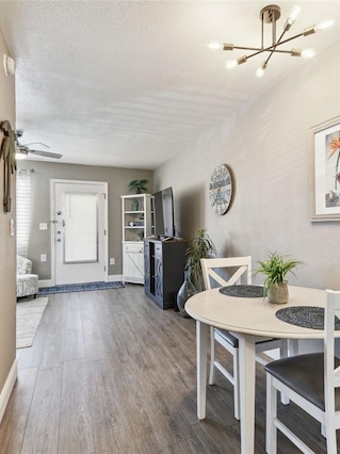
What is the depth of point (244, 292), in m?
2.002
